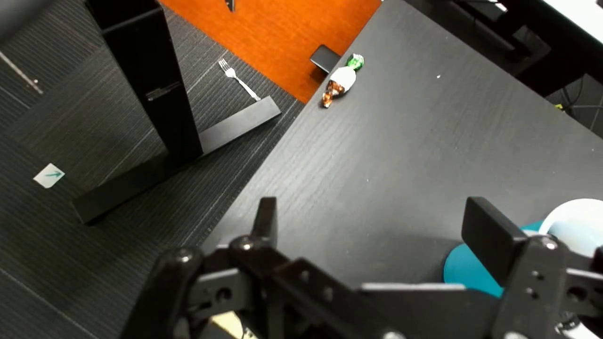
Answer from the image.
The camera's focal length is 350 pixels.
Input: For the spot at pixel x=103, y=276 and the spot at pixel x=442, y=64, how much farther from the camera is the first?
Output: Approximately 21.7in.
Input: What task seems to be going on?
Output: Possibly picking up items from the table
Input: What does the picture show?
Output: A robot gripper is over a dark table with a small, shiny wrapped item near its edge, a blue and white object at the right, and a white fork below by a black table leg.
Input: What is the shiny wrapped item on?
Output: The dark tabletop
